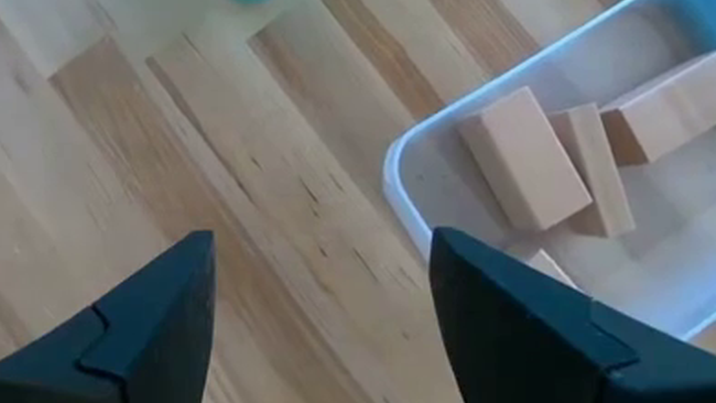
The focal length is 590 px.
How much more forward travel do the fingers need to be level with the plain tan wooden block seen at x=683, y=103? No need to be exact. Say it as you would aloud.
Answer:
seventeen centimetres
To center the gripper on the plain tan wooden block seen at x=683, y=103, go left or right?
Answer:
right
